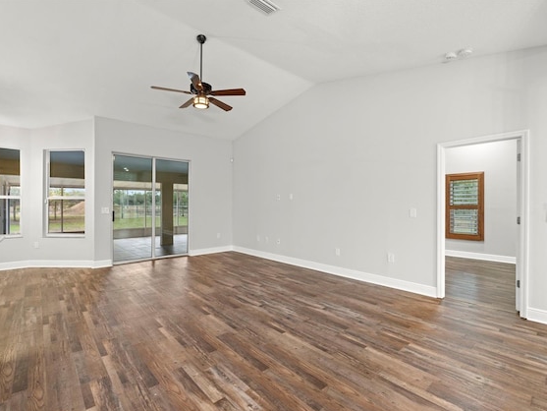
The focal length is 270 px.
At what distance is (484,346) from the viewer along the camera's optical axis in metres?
2.68

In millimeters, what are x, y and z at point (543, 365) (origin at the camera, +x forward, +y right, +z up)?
(2389, 2299, -1362)

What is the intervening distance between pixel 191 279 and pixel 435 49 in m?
5.04

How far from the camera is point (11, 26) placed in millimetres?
3123

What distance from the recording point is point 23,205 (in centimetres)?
558

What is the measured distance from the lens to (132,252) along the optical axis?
6697 mm

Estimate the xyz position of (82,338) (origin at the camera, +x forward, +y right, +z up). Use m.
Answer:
(2.66, -1.93, -1.34)

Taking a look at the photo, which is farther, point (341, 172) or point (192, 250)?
point (192, 250)

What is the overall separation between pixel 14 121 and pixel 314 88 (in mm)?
6102

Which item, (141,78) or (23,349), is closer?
(23,349)

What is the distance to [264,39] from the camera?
3862 mm

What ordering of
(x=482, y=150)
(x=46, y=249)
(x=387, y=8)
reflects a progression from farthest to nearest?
(x=482, y=150) > (x=46, y=249) > (x=387, y=8)

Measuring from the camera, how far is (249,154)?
7229 mm

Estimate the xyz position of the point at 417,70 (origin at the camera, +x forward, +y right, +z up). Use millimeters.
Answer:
(4222, 2195, 2059)

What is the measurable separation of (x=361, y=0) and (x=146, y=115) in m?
4.69

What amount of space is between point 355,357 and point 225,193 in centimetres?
594

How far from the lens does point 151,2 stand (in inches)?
126

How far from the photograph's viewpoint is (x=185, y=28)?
3.68 meters

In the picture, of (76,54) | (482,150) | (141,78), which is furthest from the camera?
(482,150)

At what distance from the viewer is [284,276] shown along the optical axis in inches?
199

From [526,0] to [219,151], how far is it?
248 inches

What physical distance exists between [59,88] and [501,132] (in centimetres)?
664
